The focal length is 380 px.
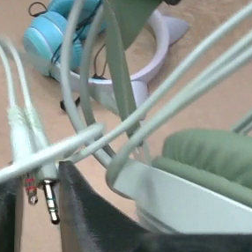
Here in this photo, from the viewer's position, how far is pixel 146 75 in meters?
0.482

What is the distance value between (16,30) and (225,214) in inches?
21.31

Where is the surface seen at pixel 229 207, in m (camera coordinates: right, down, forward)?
(0.029, 0.023, 0.117)

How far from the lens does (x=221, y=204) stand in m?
0.119

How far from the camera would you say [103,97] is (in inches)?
18.85

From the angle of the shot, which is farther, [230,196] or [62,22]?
[62,22]

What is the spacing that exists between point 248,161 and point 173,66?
16.17 inches

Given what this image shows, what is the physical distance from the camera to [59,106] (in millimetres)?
494

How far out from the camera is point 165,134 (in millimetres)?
461

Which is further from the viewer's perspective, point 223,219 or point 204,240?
point 223,219

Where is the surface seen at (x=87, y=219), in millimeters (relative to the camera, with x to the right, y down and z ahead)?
(-9, 21, 89)

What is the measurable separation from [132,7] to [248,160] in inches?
5.88

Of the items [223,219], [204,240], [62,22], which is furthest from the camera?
[62,22]

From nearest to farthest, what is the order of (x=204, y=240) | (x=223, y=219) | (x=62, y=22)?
1. (x=204, y=240)
2. (x=223, y=219)
3. (x=62, y=22)

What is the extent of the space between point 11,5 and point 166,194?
57.9 centimetres

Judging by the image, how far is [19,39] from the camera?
1.878ft

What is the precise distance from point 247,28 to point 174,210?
1.545 ft

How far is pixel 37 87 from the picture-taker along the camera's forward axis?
0.514m

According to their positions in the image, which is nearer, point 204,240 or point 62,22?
point 204,240

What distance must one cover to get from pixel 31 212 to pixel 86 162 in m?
0.086

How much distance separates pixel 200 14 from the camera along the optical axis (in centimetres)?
57.4

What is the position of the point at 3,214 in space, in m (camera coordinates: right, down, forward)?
(-0.031, 0.023, 0.094)

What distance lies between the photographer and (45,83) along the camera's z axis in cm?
51.8
